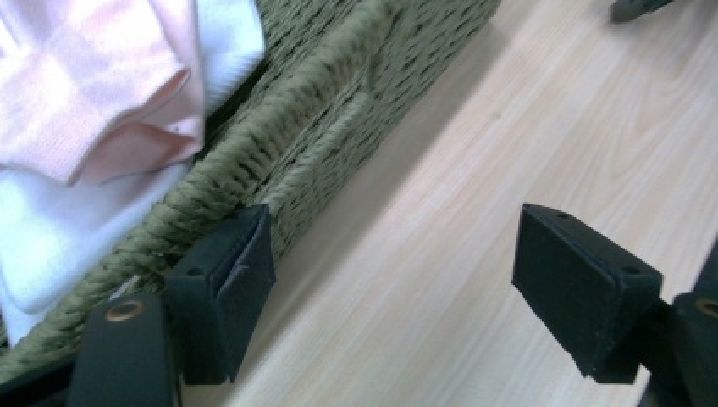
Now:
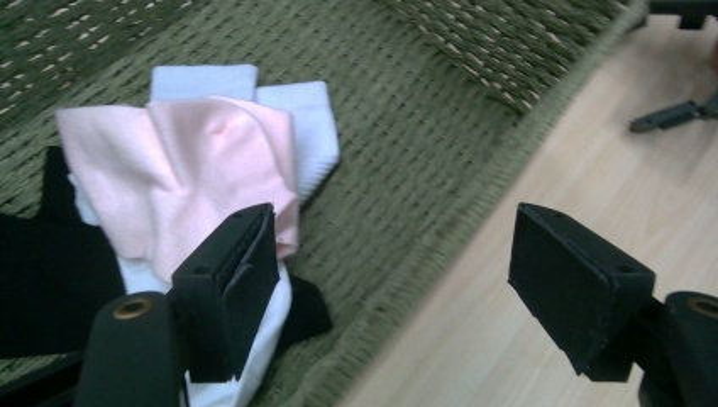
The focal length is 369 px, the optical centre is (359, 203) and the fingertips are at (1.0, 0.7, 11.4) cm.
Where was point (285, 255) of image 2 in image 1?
[188, 154]
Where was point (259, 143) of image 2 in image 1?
[143, 11]
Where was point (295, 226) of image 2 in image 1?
[199, 117]
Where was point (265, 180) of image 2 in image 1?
[150, 55]
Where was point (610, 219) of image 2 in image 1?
[593, 117]
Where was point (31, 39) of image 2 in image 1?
out of view
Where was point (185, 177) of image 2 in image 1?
[23, 34]
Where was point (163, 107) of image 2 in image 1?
out of view
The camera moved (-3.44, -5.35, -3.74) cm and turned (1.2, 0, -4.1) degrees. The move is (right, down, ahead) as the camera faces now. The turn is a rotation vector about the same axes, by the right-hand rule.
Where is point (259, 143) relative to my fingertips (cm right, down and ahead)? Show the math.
Match in image 1: (143, 11)
Lens distortion: small
Corrected for the turn = (143, 11) rotated by (-1.2, 0, 4.1) degrees = (159, 6)
Disparity in y = 6 - 143 = -137 px
Pixels from centre = 6 - 203 = -197 px
Depth = (focal length · move down - pixels from centre · move ahead) / disparity = (369 · (-5.35) - (-197) · (-3.74)) / (-137) = (-1974.15 - 736.78) / (-137) = -2710.93 / (-137) = 19.8 cm
Right of the camera = (x - centre x) · depth / focal length = (259 - 359) · 19.8 / 369 = -5.4 cm
Down from the camera = (y - centre y) · depth / focal length = (143 - 203) · 19.8 / 369 = -3.2 cm
Offset = (right, down, depth) - fingertips = (-5.4, -3.2, 19.8) - (1.0, 0.7, 11.4) = (-6.4, -3.9, 8.4) cm
Between the fingers? no
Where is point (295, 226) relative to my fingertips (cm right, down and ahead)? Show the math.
Match in image 1: (199, 117)
Lens distortion: small
Corrected for the turn = (199, 117) rotated by (-1.2, 0, 4.1) degrees = (206, 114)
Disparity in y = 114 - 226 = -112 px
Pixels from centre = 114 - 203 = -89 px
Depth = (focal length · move down - pixels from centre · move ahead) / disparity = (369 · (-5.35) - (-89) · (-3.74)) / (-112) = (-1974.15 - 332.86) / (-112) = -2307.01 / (-112) = 20.6 cm
Right of the camera = (x - centre x) · depth / focal length = (295 - 359) · 20.6 / 369 = -3.6 cm
Down from the camera = (y - centre y) · depth / focal length = (226 - 203) · 20.6 / 369 = 1.3 cm
Offset = (right, down, depth) - fingertips = (-3.6, 1.3, 20.6) - (1.0, 0.7, 11.4) = (-4.6, 0.6, 9.2) cm
Between the fingers? no
